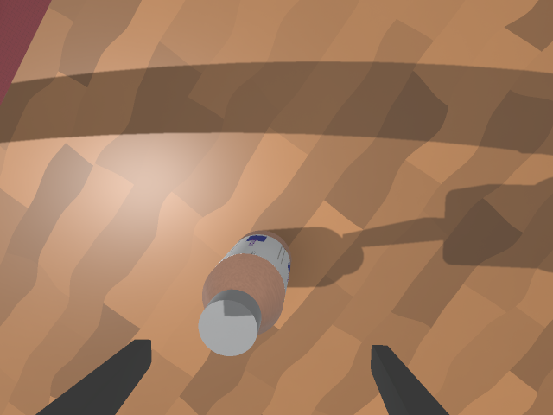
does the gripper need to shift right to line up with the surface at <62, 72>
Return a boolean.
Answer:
false
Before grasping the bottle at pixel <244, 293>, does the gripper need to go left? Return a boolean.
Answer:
true
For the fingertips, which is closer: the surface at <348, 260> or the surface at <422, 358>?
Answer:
the surface at <348, 260>
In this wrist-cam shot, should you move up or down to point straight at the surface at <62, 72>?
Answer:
up
